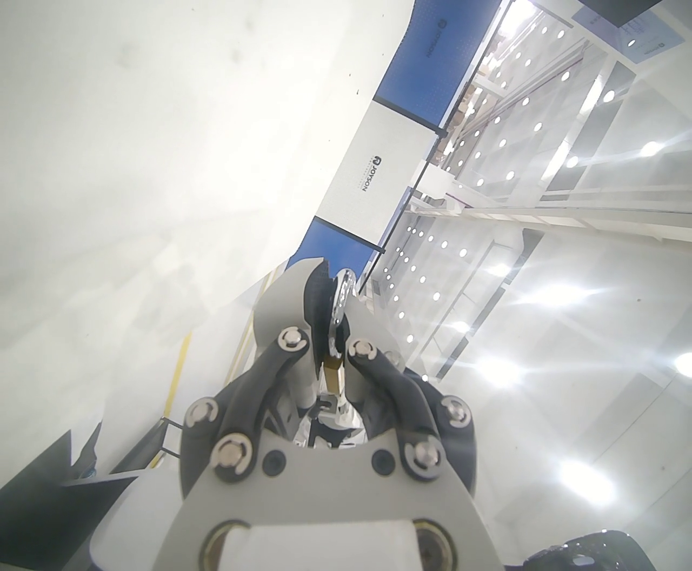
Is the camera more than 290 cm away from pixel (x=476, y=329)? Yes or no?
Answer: yes
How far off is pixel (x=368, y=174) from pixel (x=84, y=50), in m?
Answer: 3.195 m
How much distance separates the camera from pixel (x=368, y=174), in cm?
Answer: 298.9 cm
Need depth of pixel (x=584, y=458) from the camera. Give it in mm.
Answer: 3656 mm
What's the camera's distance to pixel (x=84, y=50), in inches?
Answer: 2.7 in
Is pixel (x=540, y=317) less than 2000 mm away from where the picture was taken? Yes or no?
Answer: no
